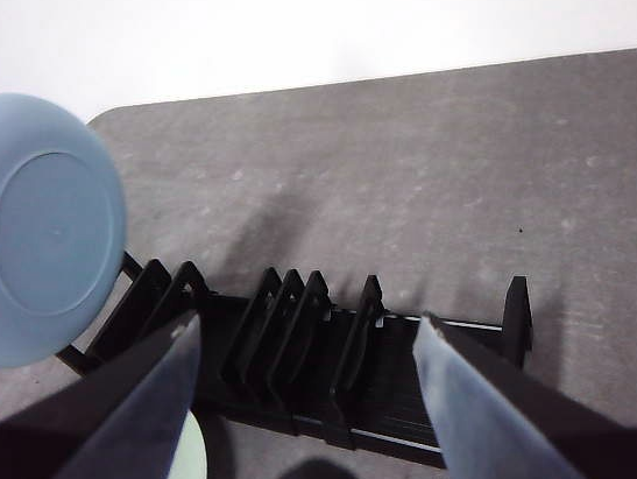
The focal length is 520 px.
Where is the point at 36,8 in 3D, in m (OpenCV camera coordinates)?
(-0.480, -0.393, 0.878)

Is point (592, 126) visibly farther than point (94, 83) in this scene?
No

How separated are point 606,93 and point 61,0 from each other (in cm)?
82.1

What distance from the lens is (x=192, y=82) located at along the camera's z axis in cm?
89.8

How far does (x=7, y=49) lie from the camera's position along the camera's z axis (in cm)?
97.1

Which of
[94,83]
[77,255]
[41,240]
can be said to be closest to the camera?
[41,240]

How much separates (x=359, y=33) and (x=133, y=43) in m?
0.399

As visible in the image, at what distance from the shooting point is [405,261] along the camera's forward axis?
520mm

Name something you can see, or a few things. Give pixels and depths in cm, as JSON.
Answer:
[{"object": "grey table", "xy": [417, 203], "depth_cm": 56.8}, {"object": "plate rack", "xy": [312, 366], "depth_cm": 46.2}]

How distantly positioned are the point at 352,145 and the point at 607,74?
305 mm

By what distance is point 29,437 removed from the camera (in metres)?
0.065

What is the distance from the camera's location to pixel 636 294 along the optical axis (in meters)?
0.421

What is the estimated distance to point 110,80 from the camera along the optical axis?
0.956 metres

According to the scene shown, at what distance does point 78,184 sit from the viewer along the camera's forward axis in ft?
1.194

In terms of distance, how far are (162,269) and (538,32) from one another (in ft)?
1.740

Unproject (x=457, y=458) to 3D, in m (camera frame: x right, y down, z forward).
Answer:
(0.028, 0.045, 0.110)

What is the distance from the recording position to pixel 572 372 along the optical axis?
1.303 feet

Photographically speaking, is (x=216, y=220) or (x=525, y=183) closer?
(x=525, y=183)
